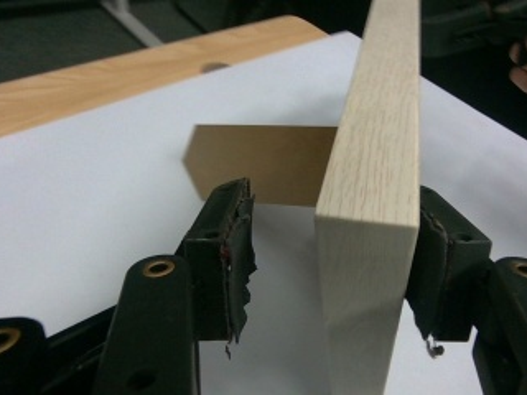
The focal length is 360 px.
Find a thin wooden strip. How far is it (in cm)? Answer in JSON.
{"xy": [366, 221], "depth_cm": 6.9}
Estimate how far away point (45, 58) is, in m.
1.319
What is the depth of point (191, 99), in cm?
38.0
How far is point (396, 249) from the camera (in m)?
0.072
